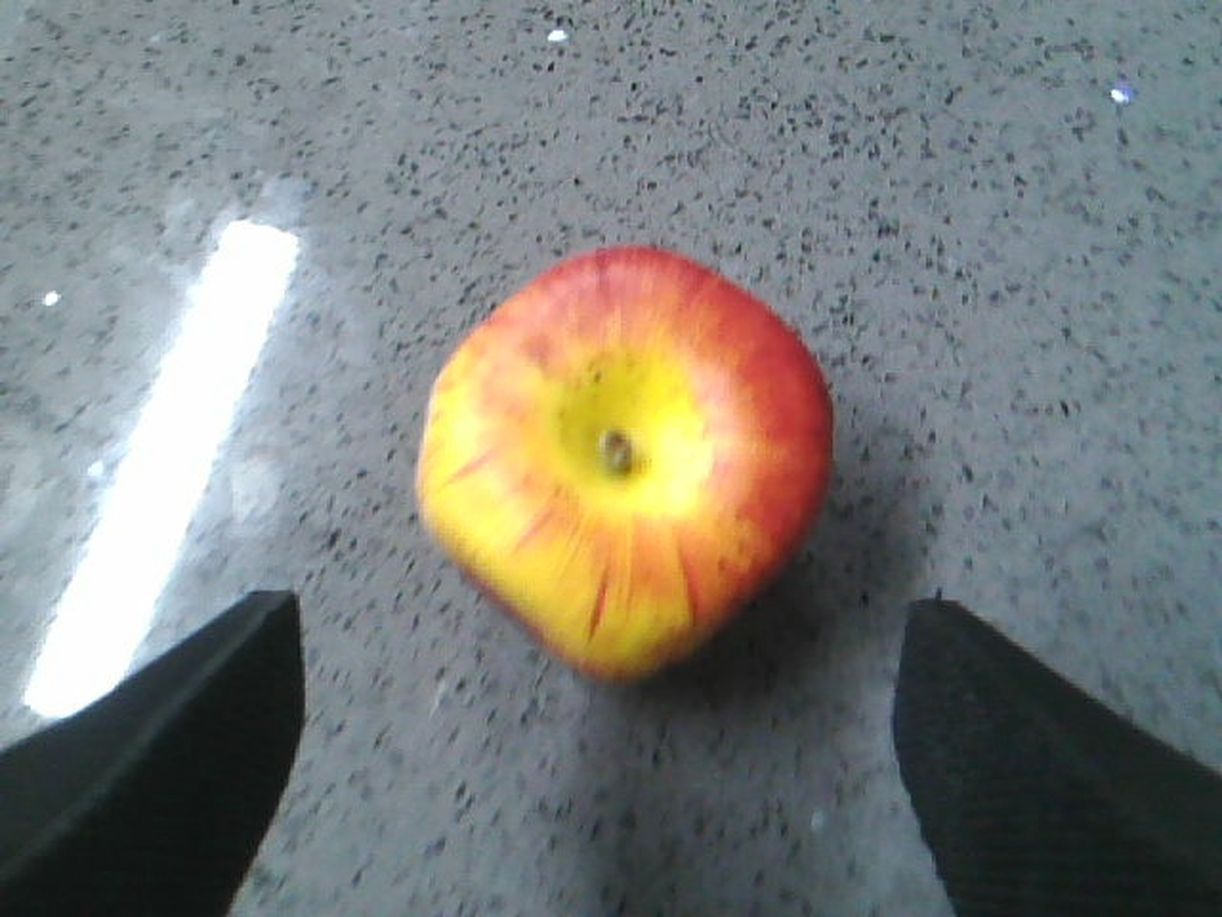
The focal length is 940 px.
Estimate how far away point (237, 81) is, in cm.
24.2
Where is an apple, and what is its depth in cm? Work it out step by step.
Position in the image: (625, 467)
Edges: (484, 591), (768, 308)
Span in the image = √((768 − 484)² + (591 − 308)²) = 401 px
Actual span ≈ 6.9 cm
Distance from the camera = focal length × actual span ÷ span in the image = 940 × 6.9 ÷ 401 = 16.2 cm
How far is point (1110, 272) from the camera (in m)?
0.230
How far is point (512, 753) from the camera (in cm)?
20.2
